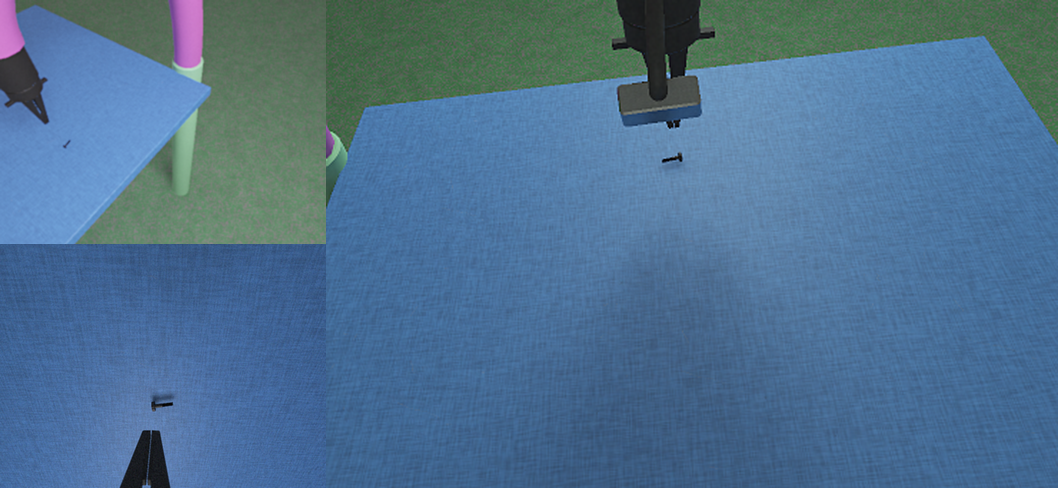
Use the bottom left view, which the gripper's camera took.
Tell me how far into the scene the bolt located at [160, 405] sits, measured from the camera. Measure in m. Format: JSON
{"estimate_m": 0.186}
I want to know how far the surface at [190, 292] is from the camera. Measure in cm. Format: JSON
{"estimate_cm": 14.4}
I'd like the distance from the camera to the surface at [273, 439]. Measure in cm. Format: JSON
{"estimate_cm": 21.3}
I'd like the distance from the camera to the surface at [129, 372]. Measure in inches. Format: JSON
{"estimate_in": 7.0}
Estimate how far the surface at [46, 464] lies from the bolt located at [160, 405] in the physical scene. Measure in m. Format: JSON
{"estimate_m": 0.174}
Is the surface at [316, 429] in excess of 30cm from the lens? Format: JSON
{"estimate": false}
